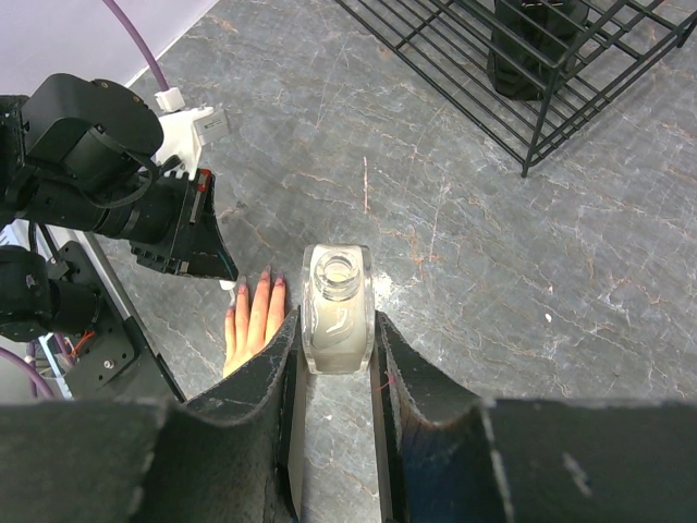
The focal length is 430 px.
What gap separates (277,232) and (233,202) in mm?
75

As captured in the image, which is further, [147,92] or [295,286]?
[147,92]

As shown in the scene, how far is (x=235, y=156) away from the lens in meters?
0.537

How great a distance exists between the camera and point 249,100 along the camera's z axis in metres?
0.551

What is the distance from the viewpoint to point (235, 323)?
465 millimetres

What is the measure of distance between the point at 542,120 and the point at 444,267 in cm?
16.3

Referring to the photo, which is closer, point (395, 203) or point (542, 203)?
point (542, 203)

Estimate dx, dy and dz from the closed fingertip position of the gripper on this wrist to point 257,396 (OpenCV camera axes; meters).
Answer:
(-0.015, 0.005, -0.066)

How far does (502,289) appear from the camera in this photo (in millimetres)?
414

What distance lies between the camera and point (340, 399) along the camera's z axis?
17.09 inches

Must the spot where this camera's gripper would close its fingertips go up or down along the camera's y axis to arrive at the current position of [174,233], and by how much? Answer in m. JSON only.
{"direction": "up", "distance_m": 0.046}

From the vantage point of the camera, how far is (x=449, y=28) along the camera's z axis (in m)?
0.491

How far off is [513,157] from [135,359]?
486 mm

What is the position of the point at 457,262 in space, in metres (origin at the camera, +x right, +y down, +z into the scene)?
(0.113, 0.000, 0.432)

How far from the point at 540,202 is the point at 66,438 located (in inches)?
17.76

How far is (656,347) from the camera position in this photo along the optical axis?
0.368 m

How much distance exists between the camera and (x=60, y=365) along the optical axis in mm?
543

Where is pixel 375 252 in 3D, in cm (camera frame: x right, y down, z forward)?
(3.1, -1.1, 45.9)

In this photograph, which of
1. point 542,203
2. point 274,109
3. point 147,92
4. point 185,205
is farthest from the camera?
point 147,92

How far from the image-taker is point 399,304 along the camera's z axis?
17.27 inches

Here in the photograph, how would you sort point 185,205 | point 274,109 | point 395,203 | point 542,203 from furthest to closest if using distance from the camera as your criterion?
point 274,109 → point 395,203 → point 542,203 → point 185,205

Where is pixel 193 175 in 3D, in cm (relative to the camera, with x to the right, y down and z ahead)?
(-13.5, -7.6, 37.4)

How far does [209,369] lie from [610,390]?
40.3 cm

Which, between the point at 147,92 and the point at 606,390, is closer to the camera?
the point at 606,390

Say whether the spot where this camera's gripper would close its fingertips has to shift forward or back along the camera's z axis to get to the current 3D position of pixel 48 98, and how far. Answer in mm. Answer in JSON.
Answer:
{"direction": "forward", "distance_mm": 107}

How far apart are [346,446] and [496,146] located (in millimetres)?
344

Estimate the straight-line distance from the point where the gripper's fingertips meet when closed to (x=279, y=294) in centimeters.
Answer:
32.0
